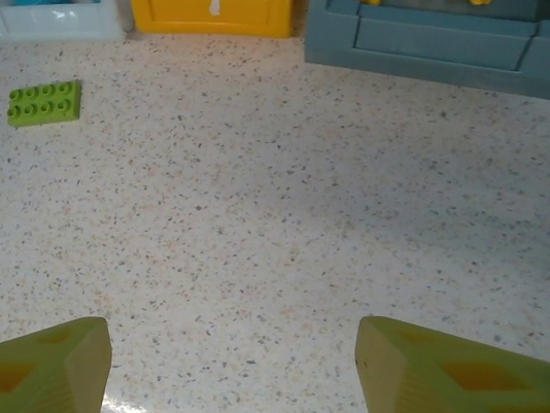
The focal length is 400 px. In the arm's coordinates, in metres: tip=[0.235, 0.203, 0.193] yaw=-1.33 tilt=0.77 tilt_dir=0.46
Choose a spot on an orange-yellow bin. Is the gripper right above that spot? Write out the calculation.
Orange-yellow bin: at (170, 3)
Spot straight below the gripper: (290, 315)
Offset right in the picture: about -0.071 m
Offset up in the picture: about 0.219 m
Picture right, in the arm's axes = (cos(yaw), sin(yaw)) = (cos(-1.33), sin(-1.33)) = (0.238, -0.971)
Picture up, in the arm's axes = (-sin(yaw), cos(yaw)) = (0.971, 0.238)
Move = offset right * picture right + offset up * picture up = -0.071 * (0.238, -0.971) + 0.219 * (0.971, 0.238) = (0.196, 0.121) m
Target = tip + move = (0.235, 0.203) + (0.196, 0.121) = (0.431, 0.324) m
Distance to move = sqrt(0.196^2 + 0.121^2) = 0.230 m
Lined up (within 0.02 m)? 0.230 >= 0.02, so no
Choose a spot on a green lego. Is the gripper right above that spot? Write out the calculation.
Green lego: at (54, 103)
Spot straight below the gripper: (290, 315)
Offset right in the picture: about -0.185 m
Offset up in the picture: about 0.170 m
Picture right, in the arm's axes = (cos(yaw), sin(yaw)) = (cos(-1.33), sin(-1.33)) = (0.238, -0.971)
Picture up, in the arm's axes = (-sin(yaw), cos(yaw)) = (0.971, 0.238)
Move = offset right * picture right + offset up * picture up = -0.185 * (0.238, -0.971) + 0.170 * (0.971, 0.238) = (0.121, 0.220) m
Target = tip + move = (0.235, 0.203) + (0.121, 0.220) = (0.356, 0.423) m
Distance to move = sqrt(0.121^2 + 0.220^2) = 0.251 m
Lined up (within 0.02 m)? 0.251 >= 0.02, so no
